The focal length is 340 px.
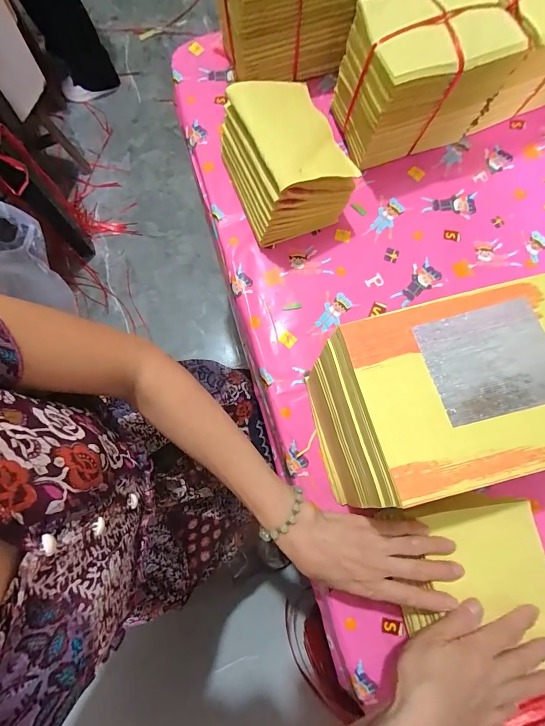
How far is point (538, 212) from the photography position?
0.521 metres

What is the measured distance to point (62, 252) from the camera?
1.255 m

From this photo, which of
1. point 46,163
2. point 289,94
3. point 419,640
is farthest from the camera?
point 46,163

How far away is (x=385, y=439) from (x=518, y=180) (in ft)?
1.580

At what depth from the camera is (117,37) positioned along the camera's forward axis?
4.861 ft

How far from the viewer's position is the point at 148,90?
4.678ft

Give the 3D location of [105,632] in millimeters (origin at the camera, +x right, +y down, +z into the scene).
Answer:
(-116, 188, 223)

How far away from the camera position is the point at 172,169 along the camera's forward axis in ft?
4.538

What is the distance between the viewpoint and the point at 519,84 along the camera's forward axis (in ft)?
1.561

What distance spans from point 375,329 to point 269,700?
572mm

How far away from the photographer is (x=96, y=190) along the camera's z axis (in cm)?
134.9

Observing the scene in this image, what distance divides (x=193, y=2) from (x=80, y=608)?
218.8cm

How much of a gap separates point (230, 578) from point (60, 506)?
836 millimetres

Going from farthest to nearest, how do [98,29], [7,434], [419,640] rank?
[98,29]
[419,640]
[7,434]

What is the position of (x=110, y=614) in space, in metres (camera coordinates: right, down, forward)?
(-0.118, 0.183, 0.234)

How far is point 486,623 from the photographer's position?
330mm

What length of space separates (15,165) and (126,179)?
0.569 m

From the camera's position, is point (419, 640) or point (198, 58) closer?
point (419, 640)

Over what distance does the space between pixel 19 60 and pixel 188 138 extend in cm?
96.6

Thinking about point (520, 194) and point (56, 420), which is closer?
point (56, 420)

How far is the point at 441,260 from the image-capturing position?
50.0 centimetres

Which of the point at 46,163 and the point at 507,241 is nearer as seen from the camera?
the point at 507,241

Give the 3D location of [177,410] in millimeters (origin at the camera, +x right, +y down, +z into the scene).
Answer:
(-89, 45, 307)
